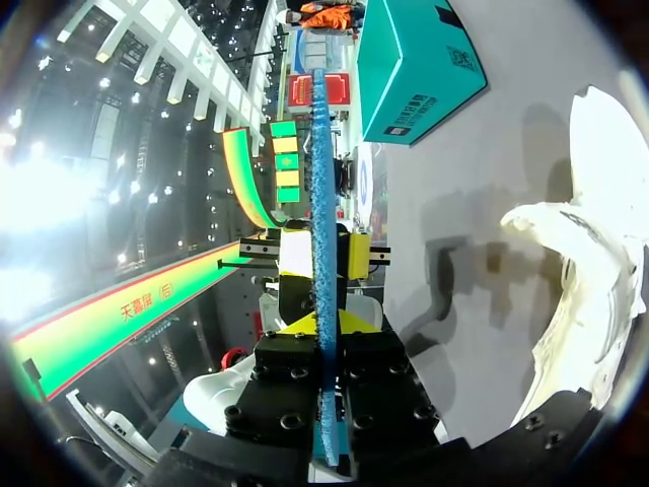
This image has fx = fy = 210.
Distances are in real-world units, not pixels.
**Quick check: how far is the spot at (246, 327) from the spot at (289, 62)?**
roughly 32.7 feet

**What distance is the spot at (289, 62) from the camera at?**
roughly 20.6 feet

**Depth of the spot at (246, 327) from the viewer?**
roughly 21.7 feet

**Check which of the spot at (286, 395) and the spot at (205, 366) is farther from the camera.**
the spot at (205, 366)

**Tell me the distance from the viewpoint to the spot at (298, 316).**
roughly 0.6 feet

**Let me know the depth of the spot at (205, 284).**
roughly 18.2 feet

